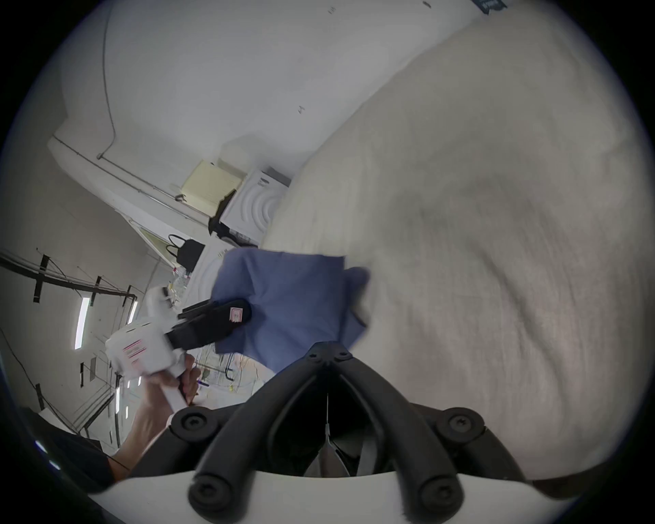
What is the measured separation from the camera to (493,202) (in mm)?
125

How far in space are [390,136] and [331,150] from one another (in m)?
0.47

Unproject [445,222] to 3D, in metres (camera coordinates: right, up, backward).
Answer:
(0.116, 0.039, -0.166)

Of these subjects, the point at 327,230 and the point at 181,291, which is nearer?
the point at 327,230

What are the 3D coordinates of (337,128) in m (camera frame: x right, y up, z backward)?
(0.065, 0.855, -1.046)

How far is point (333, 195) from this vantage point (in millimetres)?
446

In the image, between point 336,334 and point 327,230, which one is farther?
point 327,230

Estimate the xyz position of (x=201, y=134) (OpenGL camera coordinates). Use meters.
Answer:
(-1.118, 1.128, -1.220)

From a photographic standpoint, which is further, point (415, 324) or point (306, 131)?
point (306, 131)

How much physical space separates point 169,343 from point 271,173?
1.69 meters

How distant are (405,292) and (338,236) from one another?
0.18 meters

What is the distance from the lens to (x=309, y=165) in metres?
1.07

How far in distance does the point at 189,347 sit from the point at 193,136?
194.9 centimetres

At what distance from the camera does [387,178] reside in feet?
0.93

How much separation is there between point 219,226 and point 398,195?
1258 mm

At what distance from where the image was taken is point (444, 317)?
13.5cm

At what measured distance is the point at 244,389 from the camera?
1573 millimetres

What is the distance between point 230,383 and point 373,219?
266.0 centimetres

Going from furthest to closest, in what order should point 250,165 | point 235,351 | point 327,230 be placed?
point 250,165
point 327,230
point 235,351

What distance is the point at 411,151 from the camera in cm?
25.1

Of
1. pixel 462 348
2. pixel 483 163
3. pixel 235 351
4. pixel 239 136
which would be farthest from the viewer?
pixel 239 136

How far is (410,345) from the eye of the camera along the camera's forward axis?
0.15 metres

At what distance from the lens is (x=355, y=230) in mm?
300
